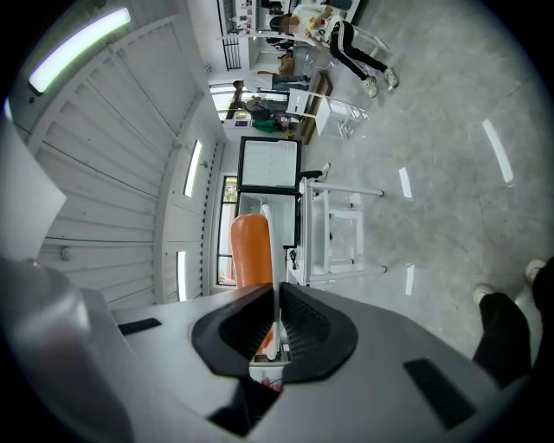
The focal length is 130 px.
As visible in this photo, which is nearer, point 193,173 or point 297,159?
point 297,159

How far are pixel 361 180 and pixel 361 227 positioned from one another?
52.5cm

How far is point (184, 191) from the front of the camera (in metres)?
1.995

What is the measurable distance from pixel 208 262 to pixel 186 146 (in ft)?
10.055

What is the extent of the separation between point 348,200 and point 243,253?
5.608ft

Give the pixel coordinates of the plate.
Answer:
(276, 268)

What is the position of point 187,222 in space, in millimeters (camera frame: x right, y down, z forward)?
(-2126, 34, 2679)

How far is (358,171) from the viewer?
1334 millimetres

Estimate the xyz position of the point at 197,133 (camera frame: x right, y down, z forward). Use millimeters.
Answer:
(-2053, -2221, 2631)

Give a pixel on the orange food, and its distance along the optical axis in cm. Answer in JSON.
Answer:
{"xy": [251, 251], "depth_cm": 12.4}

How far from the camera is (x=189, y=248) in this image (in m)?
2.740

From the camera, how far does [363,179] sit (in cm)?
125.6

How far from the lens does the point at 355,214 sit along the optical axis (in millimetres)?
1402

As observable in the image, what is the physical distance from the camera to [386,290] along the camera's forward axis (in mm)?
870

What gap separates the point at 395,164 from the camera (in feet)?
2.738

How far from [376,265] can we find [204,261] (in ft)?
13.011

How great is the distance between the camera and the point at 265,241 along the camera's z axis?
12.5cm
